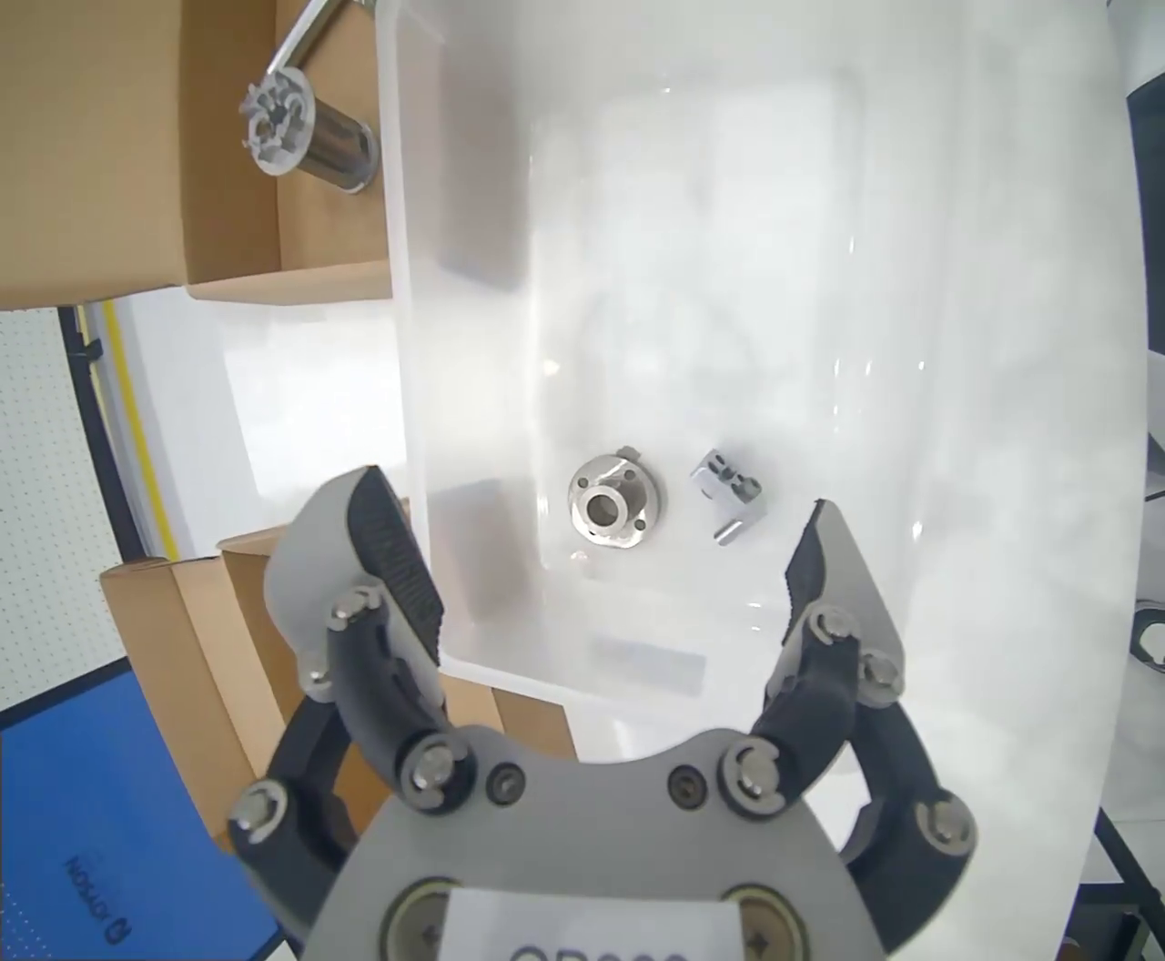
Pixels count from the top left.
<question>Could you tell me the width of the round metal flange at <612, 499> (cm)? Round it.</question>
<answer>5</answer>
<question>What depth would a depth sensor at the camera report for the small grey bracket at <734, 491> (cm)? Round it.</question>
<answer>23</answer>
